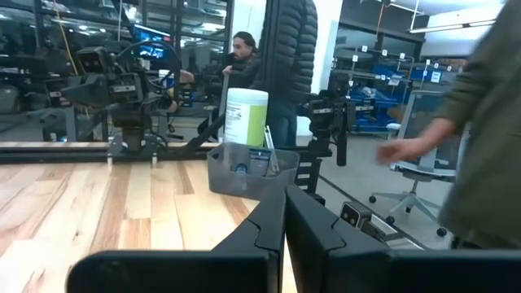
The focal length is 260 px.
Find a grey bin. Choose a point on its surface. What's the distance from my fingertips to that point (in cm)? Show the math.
Where the fingertips would meet: at (286, 195), depth ≈ 11.0 cm
Grey bin: at (245, 185), depth ≈ 56.2 cm
Forward = object depth - fingertip depth = 56.2 - 11.0 = 45.2 cm
Right of the fingertips ≈ -4.6 cm
Down from the fingertips ≈ 5.9 cm
Straight-line distance = √(forward² + right² + down²) = √(45.2² + (-4.6)² + 5.9²) = 45.8 cm
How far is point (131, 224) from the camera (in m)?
0.436
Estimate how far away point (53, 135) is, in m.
2.255
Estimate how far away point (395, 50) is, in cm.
497.9
